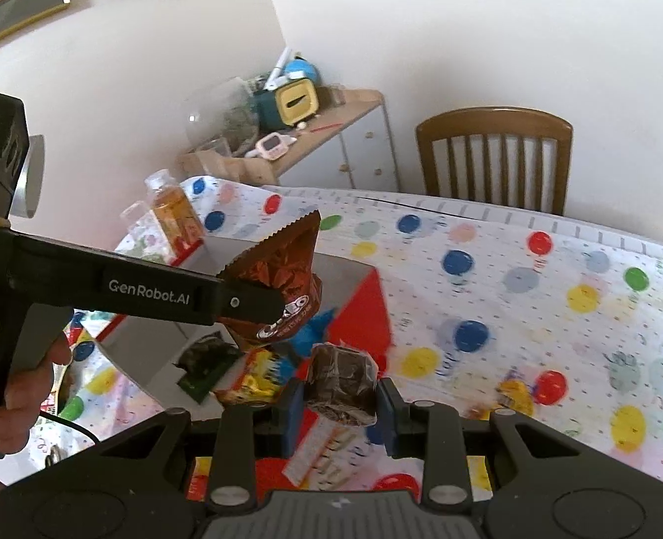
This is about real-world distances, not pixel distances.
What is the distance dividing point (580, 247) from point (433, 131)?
599 mm

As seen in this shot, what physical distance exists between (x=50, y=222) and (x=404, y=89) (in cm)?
109.3

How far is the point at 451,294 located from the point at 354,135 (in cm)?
76.2

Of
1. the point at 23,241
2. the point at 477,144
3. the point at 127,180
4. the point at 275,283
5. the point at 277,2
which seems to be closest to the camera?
the point at 23,241

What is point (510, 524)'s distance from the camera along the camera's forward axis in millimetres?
42

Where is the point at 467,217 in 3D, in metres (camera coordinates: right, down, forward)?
(0.209, -0.083, 0.545)

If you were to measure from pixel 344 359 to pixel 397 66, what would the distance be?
1.178 metres

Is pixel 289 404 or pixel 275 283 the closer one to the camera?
pixel 289 404

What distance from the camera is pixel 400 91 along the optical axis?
1115mm

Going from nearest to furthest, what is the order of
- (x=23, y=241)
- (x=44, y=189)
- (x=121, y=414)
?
(x=23, y=241) → (x=121, y=414) → (x=44, y=189)

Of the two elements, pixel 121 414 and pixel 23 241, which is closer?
pixel 23 241

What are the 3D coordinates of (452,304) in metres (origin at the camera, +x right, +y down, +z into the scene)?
(0.142, 0.040, 0.420)

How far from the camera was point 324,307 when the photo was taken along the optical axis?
426 mm

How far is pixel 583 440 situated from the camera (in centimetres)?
24.7

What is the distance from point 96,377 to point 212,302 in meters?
0.466

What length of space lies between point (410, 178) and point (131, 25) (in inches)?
41.73

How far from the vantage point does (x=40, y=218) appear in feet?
2.175

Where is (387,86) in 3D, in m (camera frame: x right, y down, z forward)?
(0.181, -0.616, 1.126)

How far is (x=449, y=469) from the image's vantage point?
0.198ft

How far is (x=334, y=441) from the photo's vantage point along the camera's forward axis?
322 mm

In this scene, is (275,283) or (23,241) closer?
(23,241)

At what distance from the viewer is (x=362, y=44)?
1065mm

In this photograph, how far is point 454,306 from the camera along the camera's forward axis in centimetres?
41.7
